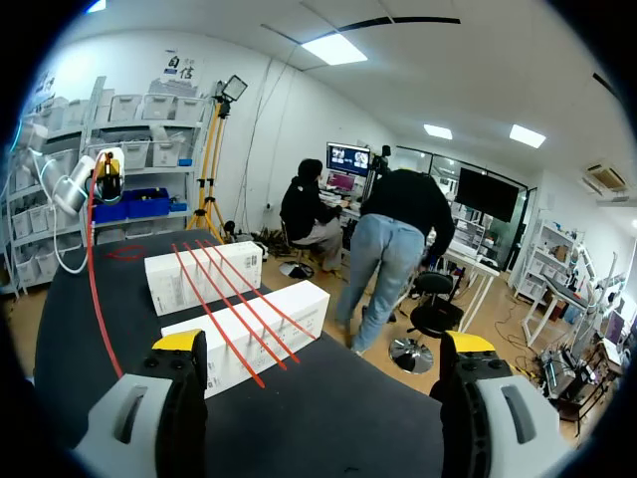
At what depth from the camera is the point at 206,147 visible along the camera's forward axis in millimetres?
1537

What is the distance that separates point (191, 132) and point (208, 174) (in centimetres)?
58.4

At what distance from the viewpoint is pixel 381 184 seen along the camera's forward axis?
1.120 metres

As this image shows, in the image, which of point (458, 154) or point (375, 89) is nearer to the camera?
point (375, 89)

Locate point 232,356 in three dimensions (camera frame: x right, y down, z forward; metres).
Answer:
(-0.121, 0.149, 0.230)

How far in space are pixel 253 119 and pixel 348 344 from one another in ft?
8.982

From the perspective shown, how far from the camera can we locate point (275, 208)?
3131 millimetres

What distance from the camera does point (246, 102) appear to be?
6.855 feet

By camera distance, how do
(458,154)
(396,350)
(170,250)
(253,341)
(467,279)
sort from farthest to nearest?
(458,154) → (467,279) → (396,350) → (170,250) → (253,341)

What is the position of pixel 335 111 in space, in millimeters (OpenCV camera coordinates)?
(217, -2435, 3308)

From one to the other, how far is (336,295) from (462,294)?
2.067 metres

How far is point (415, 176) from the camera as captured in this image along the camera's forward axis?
40.35 inches

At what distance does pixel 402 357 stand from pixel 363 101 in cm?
410.7

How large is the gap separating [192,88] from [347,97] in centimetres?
286.2

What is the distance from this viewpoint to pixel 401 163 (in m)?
5.626

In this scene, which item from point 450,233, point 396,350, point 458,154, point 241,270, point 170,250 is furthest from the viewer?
point 458,154

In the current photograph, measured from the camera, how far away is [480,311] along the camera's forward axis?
2077 mm

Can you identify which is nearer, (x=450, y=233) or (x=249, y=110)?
(x=450, y=233)

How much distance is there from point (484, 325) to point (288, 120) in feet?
12.337

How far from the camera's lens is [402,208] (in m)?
1.025

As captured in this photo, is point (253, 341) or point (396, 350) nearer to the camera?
point (253, 341)

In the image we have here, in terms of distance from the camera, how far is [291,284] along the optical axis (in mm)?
2031

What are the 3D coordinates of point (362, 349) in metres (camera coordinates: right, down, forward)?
(0.267, 0.728, 1.306)
